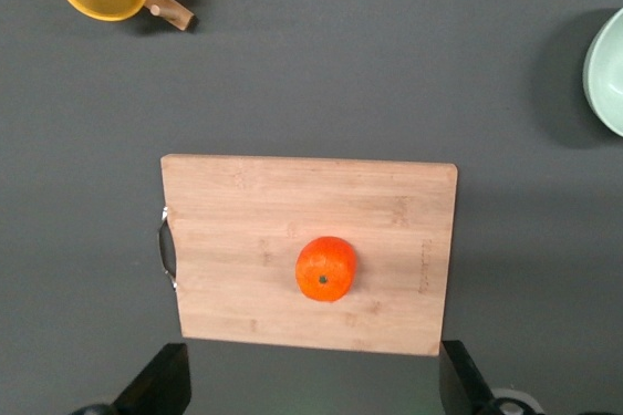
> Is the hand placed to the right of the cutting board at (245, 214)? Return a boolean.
True
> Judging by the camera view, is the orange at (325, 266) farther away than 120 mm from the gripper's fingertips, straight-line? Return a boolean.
True
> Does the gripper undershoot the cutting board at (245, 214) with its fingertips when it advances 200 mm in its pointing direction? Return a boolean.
True
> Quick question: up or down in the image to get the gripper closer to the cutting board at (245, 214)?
up
